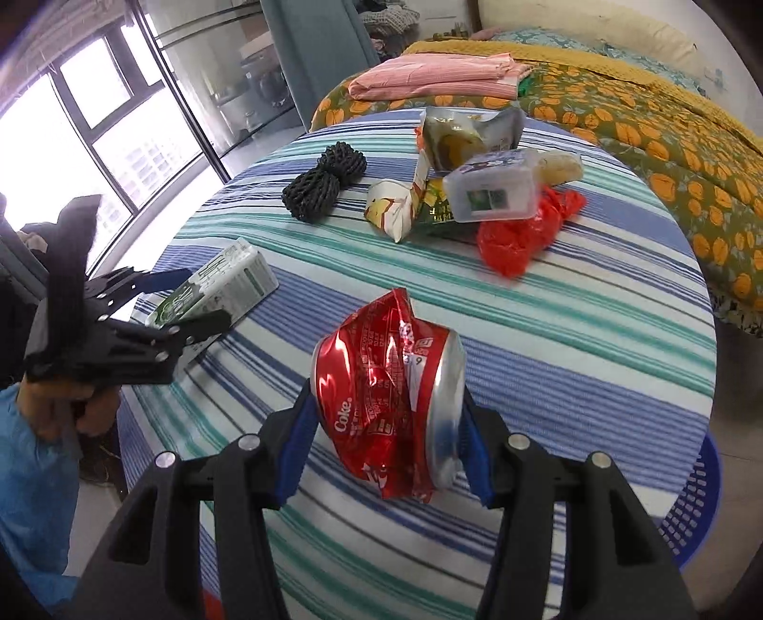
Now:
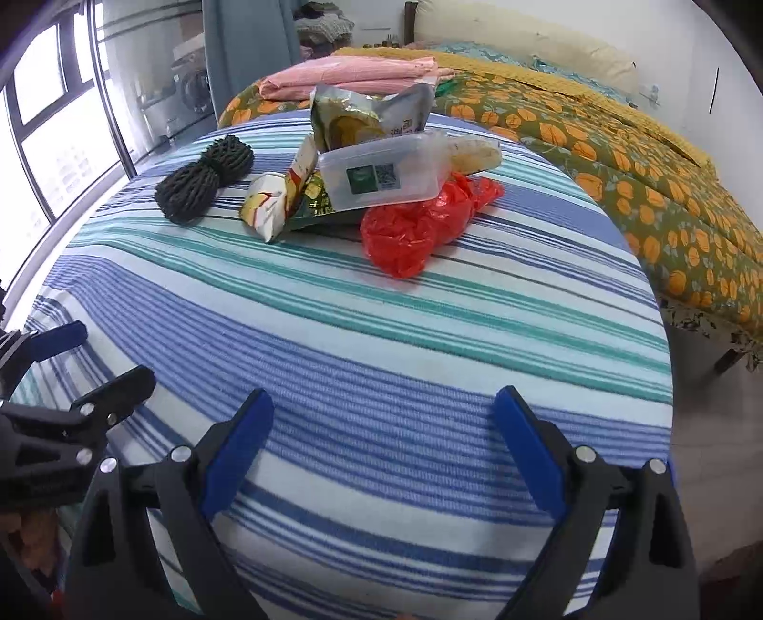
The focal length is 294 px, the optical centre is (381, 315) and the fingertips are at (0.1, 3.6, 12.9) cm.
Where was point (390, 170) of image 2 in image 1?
[501, 194]
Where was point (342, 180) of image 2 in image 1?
[464, 200]
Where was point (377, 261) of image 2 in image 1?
[489, 263]
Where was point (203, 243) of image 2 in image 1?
[336, 241]
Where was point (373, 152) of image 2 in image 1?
[487, 179]
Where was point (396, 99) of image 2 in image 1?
[493, 120]
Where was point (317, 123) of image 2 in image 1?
[427, 139]
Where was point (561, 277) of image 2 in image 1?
[631, 280]
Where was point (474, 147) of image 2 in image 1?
[561, 162]
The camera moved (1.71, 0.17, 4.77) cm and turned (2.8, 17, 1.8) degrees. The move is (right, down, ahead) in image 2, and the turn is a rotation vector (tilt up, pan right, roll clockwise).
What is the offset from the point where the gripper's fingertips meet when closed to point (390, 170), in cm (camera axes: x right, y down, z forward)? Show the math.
In image 1: (501, 194)
Lens distortion: too large to triangulate
Depth ~ 12.7 cm
Right of the camera ~ 0.4 cm
Down from the camera ~ -6.9 cm
From the fingertips = (right, down, depth) - fingertips = (0.4, -6.9, 12.7) - (0.1, 3.6, 12.9) = (0.3, -10.5, -0.2) cm
Would closing now pinch that exact spot? no
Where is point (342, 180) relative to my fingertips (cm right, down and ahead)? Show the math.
In image 1: (464, 200)
Lens distortion: small
Corrected for the turn = (464, 200) rotated by (-2.8, -17, -1.8) degrees = (371, 219)
Shift in y = 219 - 180 = 39 px
Pixels from centre = 219 - 315 = -96 px
Depth = (focal length * move down - pixels from centre * move ahead) / shift = (294 * 0.17 - (-96) * 4.77) / 39 = (49.98 - (-457.92)) / 39 = 507.9 / 39 = 13.0 cm
Right of the camera ~ -1.9 cm
Down from the camera ~ -6.5 cm
From the fingertips = (right, down, depth) - fingertips = (-1.9, -6.5, 13.0) - (0.1, 3.6, 12.9) = (-2.0, -10.1, 0.1) cm
Would closing now pinch that exact spot? no
